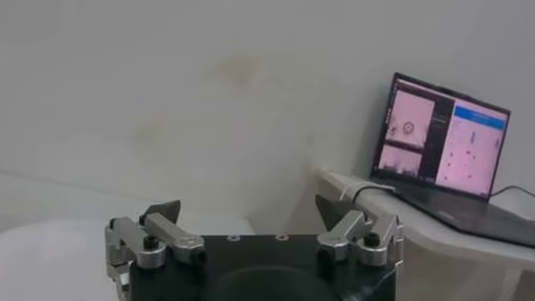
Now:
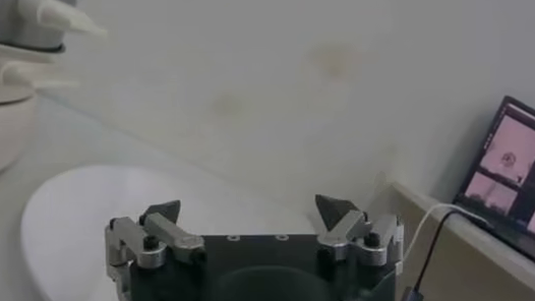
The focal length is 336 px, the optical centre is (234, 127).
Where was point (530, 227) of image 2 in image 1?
[437, 181]
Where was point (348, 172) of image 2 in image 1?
[275, 169]
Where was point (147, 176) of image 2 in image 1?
[69, 225]
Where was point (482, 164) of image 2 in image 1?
[387, 137]
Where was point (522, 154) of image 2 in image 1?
[418, 120]
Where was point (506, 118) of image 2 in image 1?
[398, 92]
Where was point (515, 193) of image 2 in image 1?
[419, 156]
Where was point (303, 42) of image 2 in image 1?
[206, 59]
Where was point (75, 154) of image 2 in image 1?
out of view
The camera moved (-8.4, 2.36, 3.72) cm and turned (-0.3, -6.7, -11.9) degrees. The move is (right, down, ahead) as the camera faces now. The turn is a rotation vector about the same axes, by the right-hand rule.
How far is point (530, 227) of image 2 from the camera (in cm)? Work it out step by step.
Same point in image 1: (437, 181)
Lens distortion: small
Corrected for the turn = (437, 181) rotated by (0.3, 6.7, 11.9) degrees = (477, 232)
Parallax in x = 477 − 530 = -53 px
Pixels from centre = 477 − 234 = 243 px
Depth = (focal length × move right − pixels from centre × move ahead) ÷ parallax = (336 × (-8.4) − 243 × 3.72) ÷ (-53) = (-2822.4 − 903.96) ÷ (-53) = -3726.36 ÷ (-53) = 70.3 cm
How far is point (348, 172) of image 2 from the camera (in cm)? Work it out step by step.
Same point in image 1: (275, 169)
Lens distortion: small
Corrected for the turn = (275, 169) rotated by (0.3, 6.7, 11.9) degrees = (306, 180)
Parallax in x = 306 − 348 = -42 px
Pixels from centre = 306 − 234 = 72 px
Depth = (focal length × move right − pixels from centre × move ahead) ÷ parallax = (336 × (-8.4) − 72 × 3.72) ÷ (-42) = (-2822.4 − 267.84) ÷ (-42) = -3090.24 ÷ (-42) = 73.6 cm
